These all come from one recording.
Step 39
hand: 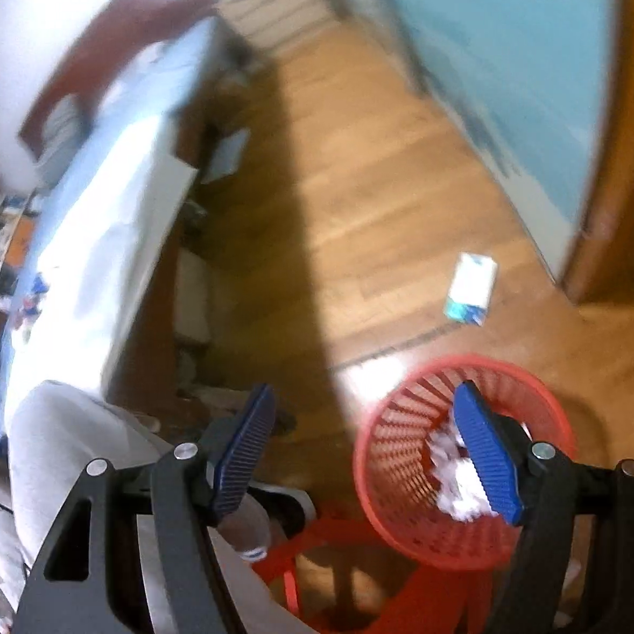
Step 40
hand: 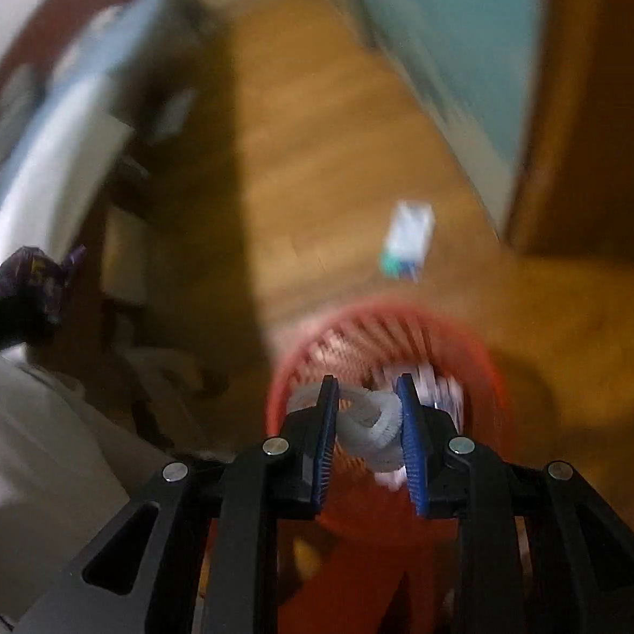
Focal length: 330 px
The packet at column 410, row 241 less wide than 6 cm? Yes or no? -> no
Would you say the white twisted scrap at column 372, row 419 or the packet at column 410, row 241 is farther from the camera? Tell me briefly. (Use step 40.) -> Looks like the packet.
